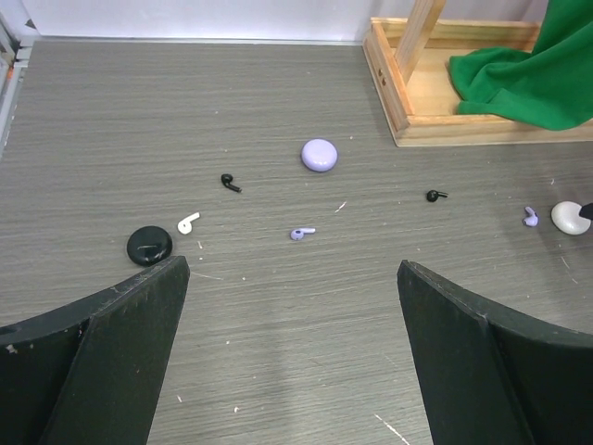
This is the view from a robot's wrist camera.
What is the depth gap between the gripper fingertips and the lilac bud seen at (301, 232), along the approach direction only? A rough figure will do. About 19 centimetres
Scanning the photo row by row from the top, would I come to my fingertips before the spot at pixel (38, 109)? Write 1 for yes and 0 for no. 0
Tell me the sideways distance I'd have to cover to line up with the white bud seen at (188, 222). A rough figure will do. Left 13 centimetres
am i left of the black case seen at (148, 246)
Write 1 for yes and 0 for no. 0
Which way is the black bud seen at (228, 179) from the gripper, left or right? Left
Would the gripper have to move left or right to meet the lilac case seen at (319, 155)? Right
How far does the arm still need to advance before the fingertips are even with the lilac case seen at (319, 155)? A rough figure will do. About 30 centimetres
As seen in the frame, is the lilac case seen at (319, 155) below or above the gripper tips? Above
